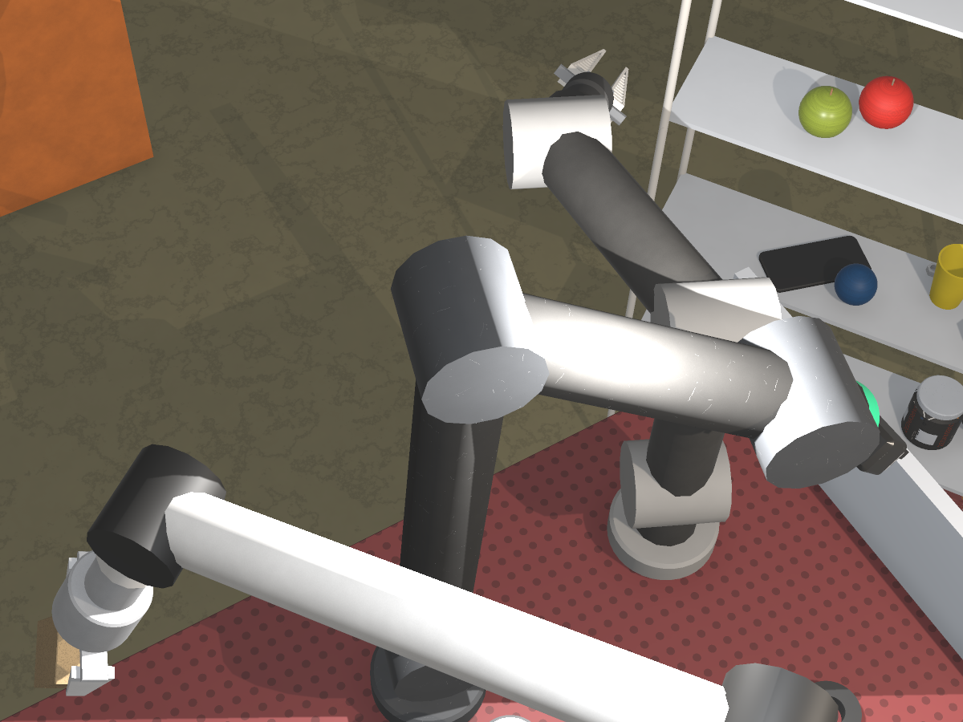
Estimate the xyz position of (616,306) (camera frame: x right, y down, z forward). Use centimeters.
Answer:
(26.8, -10.9, 303.4)

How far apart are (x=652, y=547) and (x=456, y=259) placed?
2.243ft

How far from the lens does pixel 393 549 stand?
1718mm

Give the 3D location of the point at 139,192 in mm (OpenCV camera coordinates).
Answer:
(-708, -350, 3167)

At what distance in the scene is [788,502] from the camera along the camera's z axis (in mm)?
1768

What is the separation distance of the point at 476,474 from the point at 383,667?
44.8 cm

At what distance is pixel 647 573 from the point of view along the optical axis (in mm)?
1696

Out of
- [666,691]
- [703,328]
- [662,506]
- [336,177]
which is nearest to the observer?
[666,691]

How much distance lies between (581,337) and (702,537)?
0.645 metres

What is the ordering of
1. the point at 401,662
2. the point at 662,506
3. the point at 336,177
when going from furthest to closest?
the point at 336,177 > the point at 662,506 > the point at 401,662

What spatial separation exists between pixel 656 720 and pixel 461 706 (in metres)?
0.672

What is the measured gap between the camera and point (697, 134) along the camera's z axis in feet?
10.857

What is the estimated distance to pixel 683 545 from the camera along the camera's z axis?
169.2cm

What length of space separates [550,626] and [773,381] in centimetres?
29.8

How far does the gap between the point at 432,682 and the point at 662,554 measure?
1.062 feet

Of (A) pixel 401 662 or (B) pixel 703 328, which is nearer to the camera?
(B) pixel 703 328

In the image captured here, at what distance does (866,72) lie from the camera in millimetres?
3434

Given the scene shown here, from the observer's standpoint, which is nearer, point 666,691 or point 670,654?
point 666,691

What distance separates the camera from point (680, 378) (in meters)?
1.141

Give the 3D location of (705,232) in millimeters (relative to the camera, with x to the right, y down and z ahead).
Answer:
(348, -200, 2375)

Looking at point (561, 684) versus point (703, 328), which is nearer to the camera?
point (561, 684)

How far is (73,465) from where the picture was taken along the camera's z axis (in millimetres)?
2787

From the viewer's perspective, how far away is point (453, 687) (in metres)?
1.526
